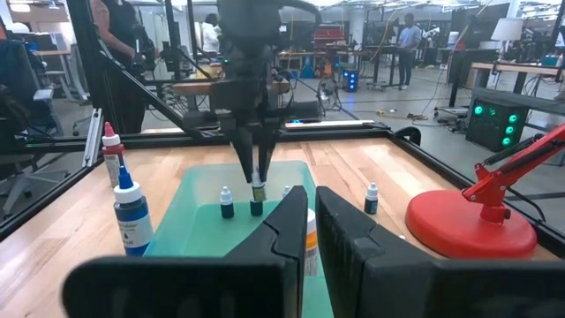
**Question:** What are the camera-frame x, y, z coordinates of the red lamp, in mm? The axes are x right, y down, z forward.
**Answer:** (235, 82, 371)

